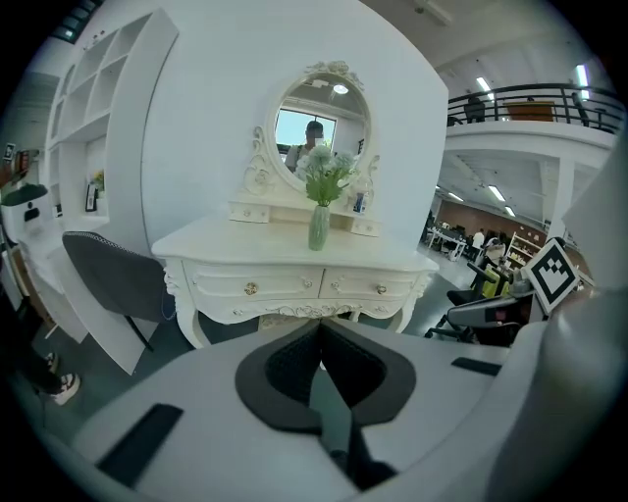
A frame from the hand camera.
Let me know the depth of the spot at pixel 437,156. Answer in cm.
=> 80.6 cm
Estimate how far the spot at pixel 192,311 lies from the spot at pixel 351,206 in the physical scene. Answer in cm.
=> 79.7 cm
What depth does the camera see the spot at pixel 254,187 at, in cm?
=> 62.9 cm
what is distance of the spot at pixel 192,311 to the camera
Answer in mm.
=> 383 mm
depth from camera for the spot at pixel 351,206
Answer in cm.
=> 72.2 cm
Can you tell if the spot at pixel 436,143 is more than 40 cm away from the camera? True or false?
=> true
